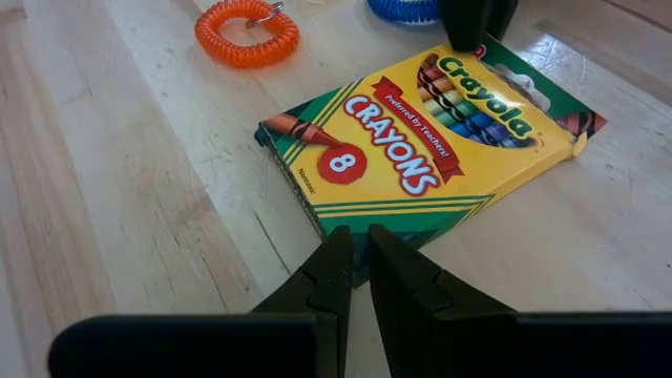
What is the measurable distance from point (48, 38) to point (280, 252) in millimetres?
183

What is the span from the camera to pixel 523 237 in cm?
11.3

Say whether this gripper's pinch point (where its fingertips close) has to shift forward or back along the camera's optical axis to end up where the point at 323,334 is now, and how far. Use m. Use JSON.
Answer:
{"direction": "back", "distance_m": 0.073}

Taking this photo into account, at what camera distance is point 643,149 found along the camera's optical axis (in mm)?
126

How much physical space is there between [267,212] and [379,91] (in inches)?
2.59

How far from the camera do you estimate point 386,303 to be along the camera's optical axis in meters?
0.087

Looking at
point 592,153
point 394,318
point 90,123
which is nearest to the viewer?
point 394,318

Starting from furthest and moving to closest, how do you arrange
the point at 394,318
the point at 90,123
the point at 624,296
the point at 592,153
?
1. the point at 90,123
2. the point at 592,153
3. the point at 624,296
4. the point at 394,318

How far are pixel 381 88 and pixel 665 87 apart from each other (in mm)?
116

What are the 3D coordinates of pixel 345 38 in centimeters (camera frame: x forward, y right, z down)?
(16.6, 0.6, -7.3)

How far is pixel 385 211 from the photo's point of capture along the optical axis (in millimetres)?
115

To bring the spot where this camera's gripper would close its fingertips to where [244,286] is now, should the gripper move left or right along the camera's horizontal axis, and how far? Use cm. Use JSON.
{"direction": "left", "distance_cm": 4.0}

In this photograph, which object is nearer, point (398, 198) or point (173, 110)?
point (398, 198)

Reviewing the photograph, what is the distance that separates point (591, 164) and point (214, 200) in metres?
0.140

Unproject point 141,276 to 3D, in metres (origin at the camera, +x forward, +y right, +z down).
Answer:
(0.115, -0.065, 0.030)

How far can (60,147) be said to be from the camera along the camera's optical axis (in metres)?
0.145

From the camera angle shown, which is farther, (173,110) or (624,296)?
(173,110)

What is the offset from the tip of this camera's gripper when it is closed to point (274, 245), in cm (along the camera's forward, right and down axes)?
(0.9, -3.1, 0.1)

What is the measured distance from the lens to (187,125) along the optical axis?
146 mm

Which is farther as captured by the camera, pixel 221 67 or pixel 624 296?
pixel 221 67

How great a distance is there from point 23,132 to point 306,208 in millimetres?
136

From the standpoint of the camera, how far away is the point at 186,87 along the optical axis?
15.7 centimetres

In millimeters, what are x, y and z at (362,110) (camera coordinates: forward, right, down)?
(134, 11, -30)

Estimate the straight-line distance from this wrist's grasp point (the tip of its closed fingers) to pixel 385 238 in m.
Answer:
0.015

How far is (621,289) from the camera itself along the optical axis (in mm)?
104

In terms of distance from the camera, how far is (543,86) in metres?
0.135

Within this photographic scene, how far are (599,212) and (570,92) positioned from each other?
0.180 feet
